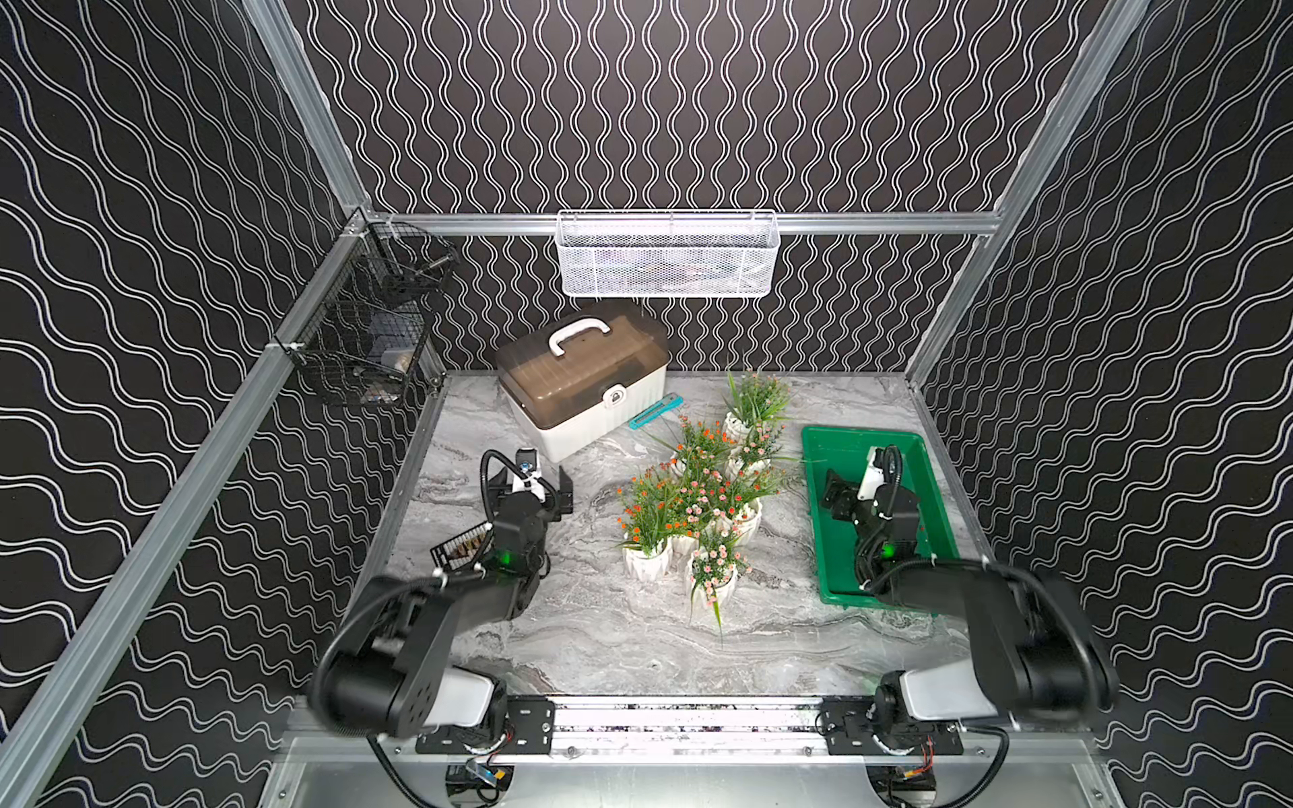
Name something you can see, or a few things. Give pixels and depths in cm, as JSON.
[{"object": "pink flower plant middle pot", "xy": [762, 442], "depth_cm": 92.4}, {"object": "green grass potted plant", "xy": [758, 396], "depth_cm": 102.0}, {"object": "white box brown lid", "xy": [566, 382], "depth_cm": 92.2}, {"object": "teal utility knife", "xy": [670, 402], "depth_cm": 115.4}, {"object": "red flower potted plant", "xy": [704, 444], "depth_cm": 91.5}]
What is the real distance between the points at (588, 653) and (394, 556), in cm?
41.5
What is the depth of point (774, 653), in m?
0.830
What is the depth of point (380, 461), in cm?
102.3
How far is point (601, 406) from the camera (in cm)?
99.6
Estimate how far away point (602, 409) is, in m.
1.001
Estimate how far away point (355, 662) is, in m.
0.446
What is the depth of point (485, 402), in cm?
117.6
